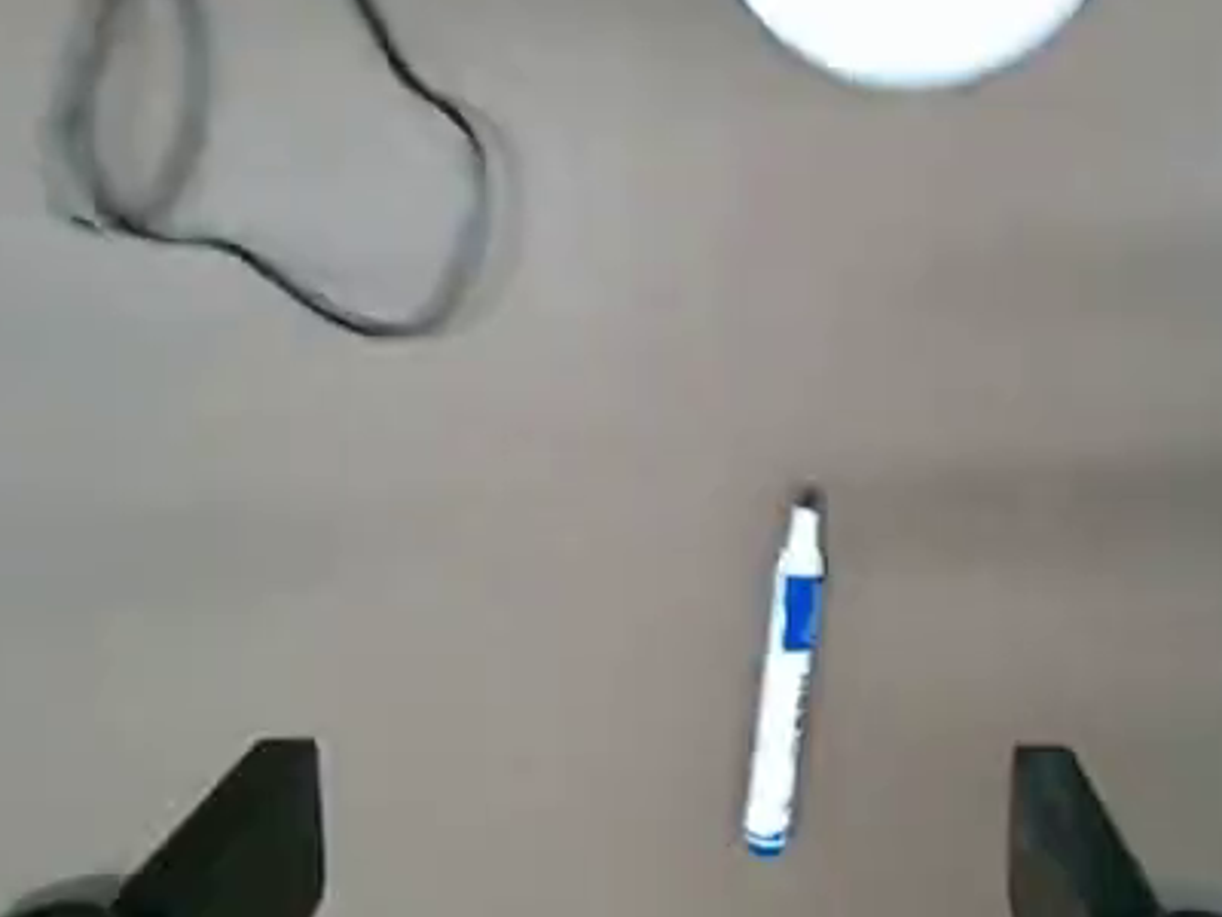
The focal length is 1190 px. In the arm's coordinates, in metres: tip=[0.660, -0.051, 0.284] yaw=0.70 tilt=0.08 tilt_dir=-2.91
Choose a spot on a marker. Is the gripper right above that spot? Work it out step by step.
Marker: at (801, 560)
Where the gripper would land: (781, 445)
Offset right in the picture ≈ 0.007 m
Offset up in the picture ≈ -0.041 m
Picture right, in the arm's axes = (cos(yaw), sin(yaw)) = (cos(0.70), sin(0.70)) = (0.765, 0.644)
Picture up, in the arm's axes = (-sin(yaw), cos(yaw)) = (-0.644, 0.765)
Move = offset right × picture right + offset up × picture up = 0.007 × (0.765, 0.644) + (-0.041) × (-0.644, 0.765) = (0.032, -0.027) m
Goal = tip + move = (0.660, -0.051) + (0.032, -0.027) = (0.692, -0.078) m
Distance to move = √(0.032² + (-0.027)²) = 0.042 m
Lined up (within 0.02 m)? 0.042 ≥ 0.02, so no
